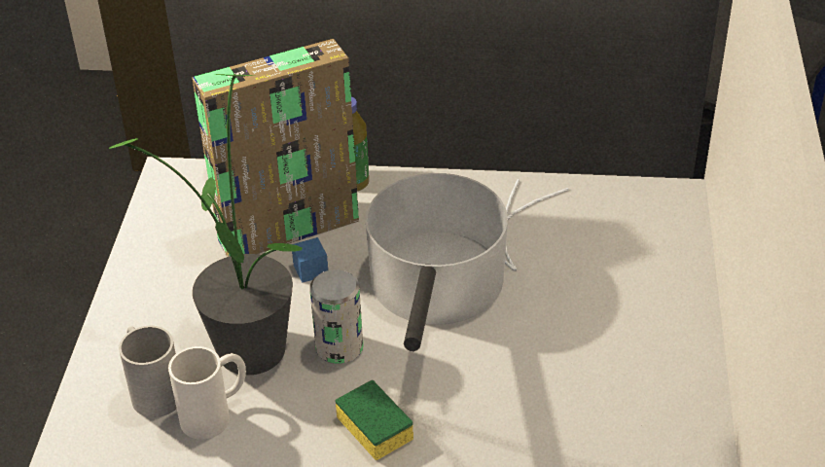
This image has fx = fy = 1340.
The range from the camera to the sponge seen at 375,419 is 1.71 metres.
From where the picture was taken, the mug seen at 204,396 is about 1.69 metres away.
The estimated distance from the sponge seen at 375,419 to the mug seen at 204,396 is 0.22 metres.
